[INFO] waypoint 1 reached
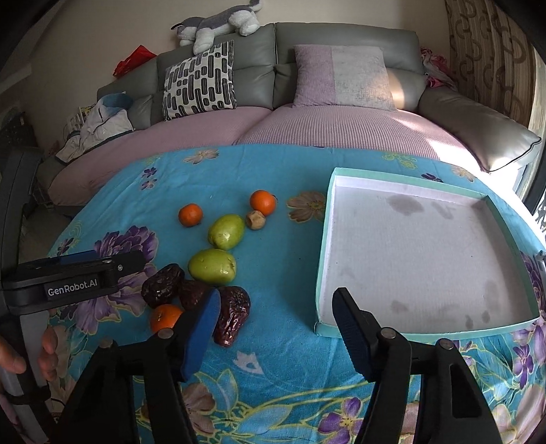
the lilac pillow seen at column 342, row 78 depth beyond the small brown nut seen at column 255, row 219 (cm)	39
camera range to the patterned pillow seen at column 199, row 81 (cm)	79
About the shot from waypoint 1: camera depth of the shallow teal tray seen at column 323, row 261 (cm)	18
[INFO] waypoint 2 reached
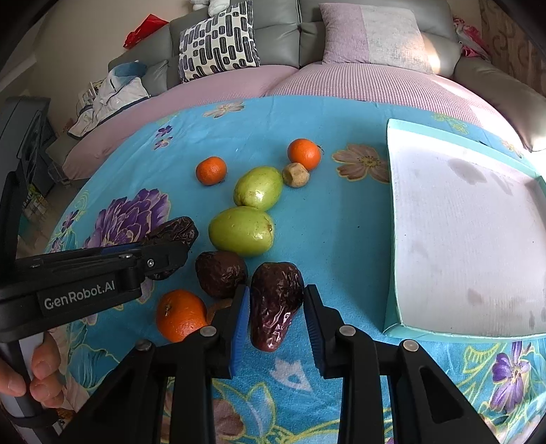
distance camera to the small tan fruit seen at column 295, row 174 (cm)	19
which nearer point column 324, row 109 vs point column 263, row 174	point column 263, row 174
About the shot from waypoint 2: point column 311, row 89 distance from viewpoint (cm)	42
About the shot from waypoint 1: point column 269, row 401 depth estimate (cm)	12
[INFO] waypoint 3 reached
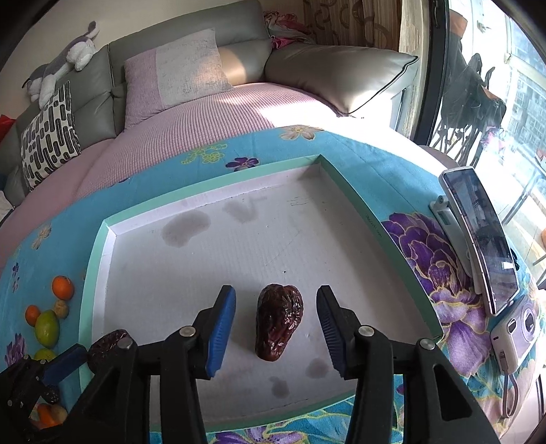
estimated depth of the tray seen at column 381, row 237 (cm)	17
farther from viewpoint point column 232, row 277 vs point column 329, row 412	point column 232, row 277
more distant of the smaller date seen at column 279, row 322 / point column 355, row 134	point column 355, row 134
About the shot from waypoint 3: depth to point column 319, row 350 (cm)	13
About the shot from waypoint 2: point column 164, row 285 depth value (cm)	16
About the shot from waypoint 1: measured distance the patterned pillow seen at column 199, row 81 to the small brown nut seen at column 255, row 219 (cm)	89
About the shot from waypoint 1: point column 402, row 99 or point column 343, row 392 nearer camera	point column 343, row 392
